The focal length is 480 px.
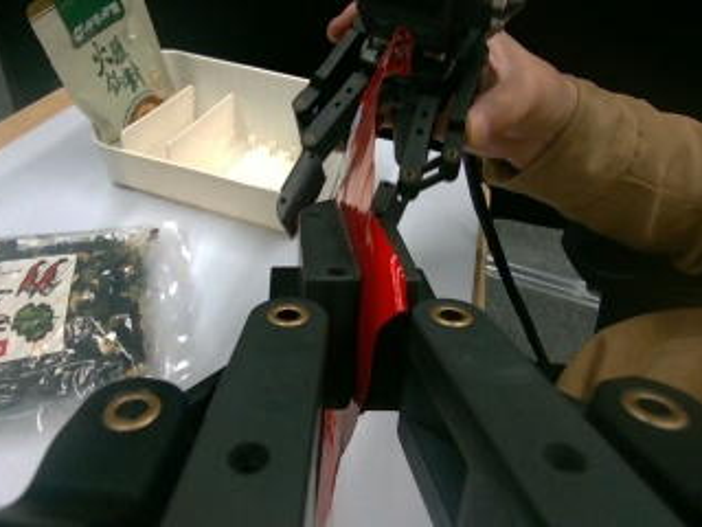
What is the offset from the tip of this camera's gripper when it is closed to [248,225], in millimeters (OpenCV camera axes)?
(-92, -32, 338)

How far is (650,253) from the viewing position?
0.43 metres

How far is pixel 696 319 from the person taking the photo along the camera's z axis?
423 millimetres

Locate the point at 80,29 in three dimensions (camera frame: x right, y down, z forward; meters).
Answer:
(-0.231, -0.199, 0.384)

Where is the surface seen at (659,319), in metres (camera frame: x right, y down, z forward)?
(0.259, 0.047, 0.424)

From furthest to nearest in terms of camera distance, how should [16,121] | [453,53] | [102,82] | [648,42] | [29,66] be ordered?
[29,66] > [648,42] > [16,121] > [102,82] > [453,53]

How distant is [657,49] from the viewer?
831 mm

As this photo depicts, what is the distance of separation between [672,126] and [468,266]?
18.2 cm

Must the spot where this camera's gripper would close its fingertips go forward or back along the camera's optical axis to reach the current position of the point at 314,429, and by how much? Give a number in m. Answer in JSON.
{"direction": "back", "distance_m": 0.053}

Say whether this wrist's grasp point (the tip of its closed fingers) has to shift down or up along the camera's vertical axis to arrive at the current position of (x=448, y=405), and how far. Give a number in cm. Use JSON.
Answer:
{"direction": "down", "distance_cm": 2.3}

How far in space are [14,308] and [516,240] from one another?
160.2cm

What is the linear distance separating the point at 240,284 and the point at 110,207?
0.16 m

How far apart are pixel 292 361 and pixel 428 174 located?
198mm

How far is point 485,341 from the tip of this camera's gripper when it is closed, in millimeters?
46

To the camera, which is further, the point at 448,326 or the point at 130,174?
the point at 130,174

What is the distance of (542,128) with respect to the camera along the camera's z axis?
1.056ft

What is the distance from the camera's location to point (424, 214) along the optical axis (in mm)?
497

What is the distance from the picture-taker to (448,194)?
0.53 metres

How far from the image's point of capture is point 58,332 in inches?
11.45

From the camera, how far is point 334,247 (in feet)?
0.33

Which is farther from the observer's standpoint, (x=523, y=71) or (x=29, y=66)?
(x=29, y=66)

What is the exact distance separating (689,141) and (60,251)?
0.48 metres

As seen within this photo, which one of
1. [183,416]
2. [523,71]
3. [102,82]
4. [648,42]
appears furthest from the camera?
[648,42]

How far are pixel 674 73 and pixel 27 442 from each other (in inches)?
40.60

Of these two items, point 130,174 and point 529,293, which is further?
point 529,293

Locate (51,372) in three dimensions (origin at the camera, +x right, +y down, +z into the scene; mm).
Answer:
(-184, 67, 276)

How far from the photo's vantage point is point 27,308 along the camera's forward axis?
304 mm
